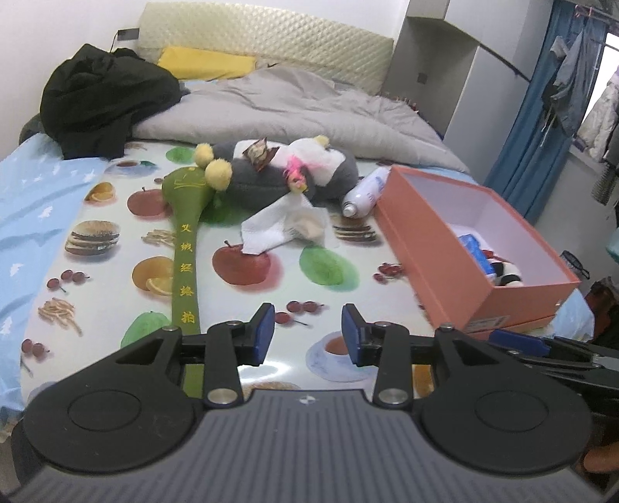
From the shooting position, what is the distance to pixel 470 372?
2.50 inches

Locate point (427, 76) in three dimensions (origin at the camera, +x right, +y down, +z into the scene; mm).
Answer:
(1002, -1418, 2012)

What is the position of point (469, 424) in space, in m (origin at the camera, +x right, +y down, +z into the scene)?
(0.034, 0.038, 0.045)

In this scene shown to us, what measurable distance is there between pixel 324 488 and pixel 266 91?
1185 millimetres

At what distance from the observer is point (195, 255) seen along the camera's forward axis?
367 millimetres

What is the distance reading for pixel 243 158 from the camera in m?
0.468

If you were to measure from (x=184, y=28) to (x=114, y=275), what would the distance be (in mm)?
1918

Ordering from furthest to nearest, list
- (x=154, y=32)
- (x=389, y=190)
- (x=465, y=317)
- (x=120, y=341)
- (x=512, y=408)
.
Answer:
(x=154, y=32) → (x=389, y=190) → (x=465, y=317) → (x=120, y=341) → (x=512, y=408)

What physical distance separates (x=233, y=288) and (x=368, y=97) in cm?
139.9

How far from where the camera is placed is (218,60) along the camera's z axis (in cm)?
150.9

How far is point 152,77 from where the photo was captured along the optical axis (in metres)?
0.660

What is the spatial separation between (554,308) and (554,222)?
86.65 inches

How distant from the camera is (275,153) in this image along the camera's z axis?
444 mm

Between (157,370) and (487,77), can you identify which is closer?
(157,370)

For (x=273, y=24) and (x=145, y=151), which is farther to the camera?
(x=273, y=24)

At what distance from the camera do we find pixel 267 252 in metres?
0.445

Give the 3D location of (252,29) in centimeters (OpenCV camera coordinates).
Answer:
(-38.6, -144.4, 154.5)

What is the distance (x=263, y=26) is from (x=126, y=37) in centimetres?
100.5

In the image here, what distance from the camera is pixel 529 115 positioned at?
1802 mm

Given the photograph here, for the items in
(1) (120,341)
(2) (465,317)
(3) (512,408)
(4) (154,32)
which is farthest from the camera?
(4) (154,32)

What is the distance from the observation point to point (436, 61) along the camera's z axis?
1893 mm

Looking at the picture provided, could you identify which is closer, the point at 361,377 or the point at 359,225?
the point at 361,377

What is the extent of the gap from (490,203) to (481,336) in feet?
1.348
